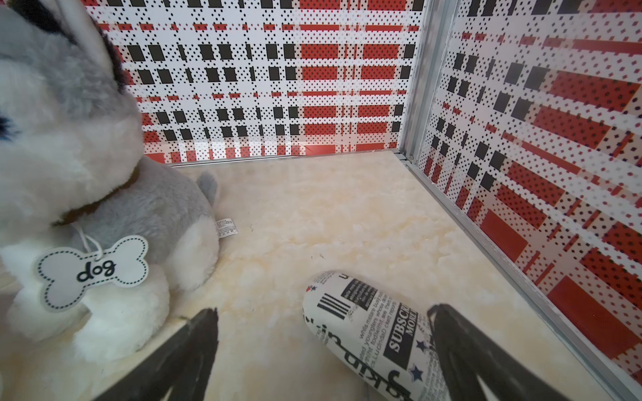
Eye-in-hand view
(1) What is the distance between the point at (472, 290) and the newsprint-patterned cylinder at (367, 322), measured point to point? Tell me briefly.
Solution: Straight line: 13.6 centimetres.
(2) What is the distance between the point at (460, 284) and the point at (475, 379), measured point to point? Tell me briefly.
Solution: Straight line: 18.5 centimetres.
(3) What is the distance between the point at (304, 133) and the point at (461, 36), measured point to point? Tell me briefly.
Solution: Straight line: 32.2 centimetres.
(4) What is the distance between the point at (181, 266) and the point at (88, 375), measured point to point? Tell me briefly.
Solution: Straight line: 9.3 centimetres.
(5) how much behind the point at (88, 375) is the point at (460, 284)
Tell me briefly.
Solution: Approximately 6.2 centimetres.
